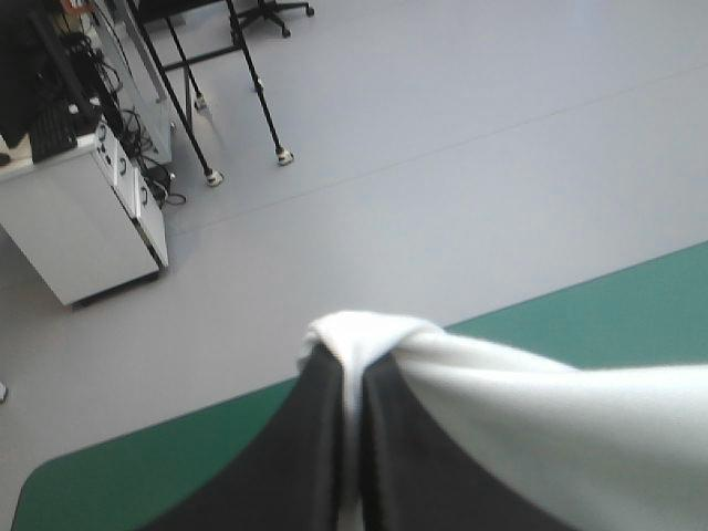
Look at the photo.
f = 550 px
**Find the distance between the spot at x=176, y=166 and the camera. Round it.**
261 centimeters

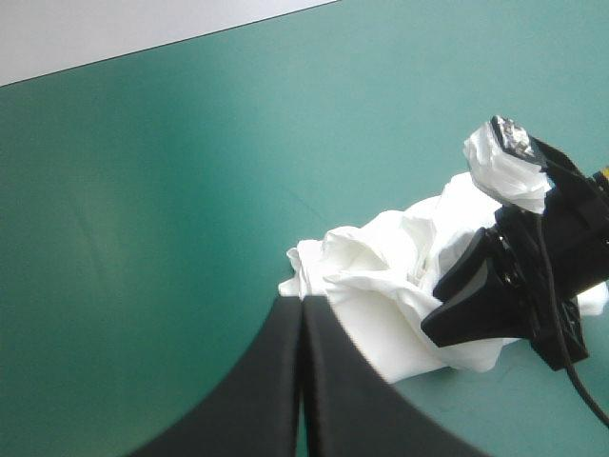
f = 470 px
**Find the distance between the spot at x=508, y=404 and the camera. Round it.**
40 centimeters

